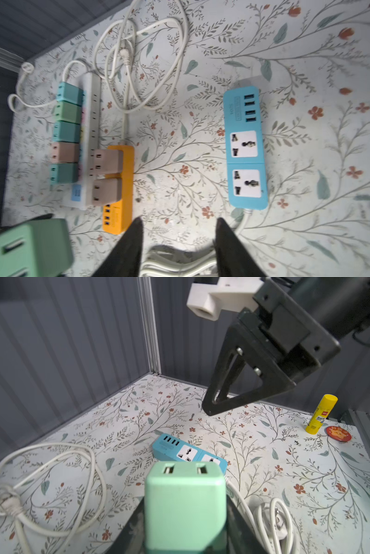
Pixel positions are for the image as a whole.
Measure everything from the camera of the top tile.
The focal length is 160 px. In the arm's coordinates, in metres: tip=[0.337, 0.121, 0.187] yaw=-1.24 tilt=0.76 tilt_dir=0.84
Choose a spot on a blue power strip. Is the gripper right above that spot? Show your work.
Blue power strip: at (245, 147)
Where the gripper would land: (227, 190)
Error right in the image: about 0.032 m
Error up in the image: about 0.061 m
Image right, in the arm's axes = (cos(yaw), sin(yaw)) = (cos(-1.24), sin(-1.24)) = (0.325, -0.946)
Image up, in the arm's axes = (-sin(yaw), cos(yaw)) = (0.946, 0.325)
Move = error right * image right + error up * image up = 0.032 * (0.325, -0.946) + 0.061 * (0.946, 0.325) = (0.068, -0.010) m
New position = tip + move = (0.337, 0.121) + (0.068, -0.010) = (0.405, 0.111) m
Distance to move = sqrt(0.068^2 + (-0.010)^2) = 0.069 m
Lined up (within 0.02 m)? 0.069 >= 0.02, so no
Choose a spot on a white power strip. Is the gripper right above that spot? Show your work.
White power strip: at (93, 116)
Where the gripper would land: (227, 190)
Error right in the image: about -0.305 m
Error up in the image: about 0.147 m
Image right, in the arm's axes = (cos(yaw), sin(yaw)) = (cos(-1.24), sin(-1.24)) = (0.325, -0.946)
Image up, in the arm's axes = (-sin(yaw), cos(yaw)) = (0.946, 0.325)
Move = error right * image right + error up * image up = -0.305 * (0.325, -0.946) + 0.147 * (0.946, 0.325) = (0.040, 0.336) m
New position = tip + move = (0.337, 0.121) + (0.040, 0.336) = (0.377, 0.457) m
Distance to move = sqrt(0.040^2 + 0.336^2) = 0.338 m
Lined up (within 0.02 m)? 0.338 >= 0.02, so no
